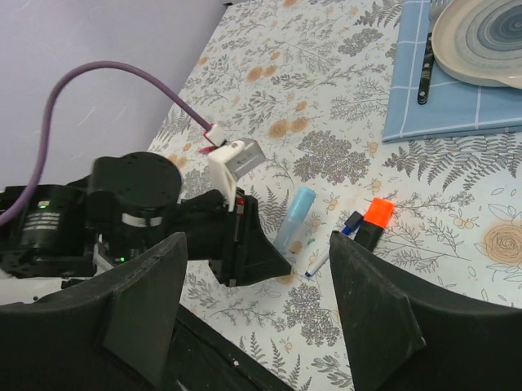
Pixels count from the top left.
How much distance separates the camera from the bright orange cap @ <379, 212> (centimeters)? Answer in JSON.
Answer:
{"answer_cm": 38.1}
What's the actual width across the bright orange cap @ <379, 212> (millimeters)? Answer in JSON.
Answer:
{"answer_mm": 26}
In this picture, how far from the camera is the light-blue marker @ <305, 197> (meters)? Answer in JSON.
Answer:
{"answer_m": 0.432}
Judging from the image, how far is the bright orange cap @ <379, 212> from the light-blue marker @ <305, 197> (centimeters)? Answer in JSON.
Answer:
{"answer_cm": 9.8}
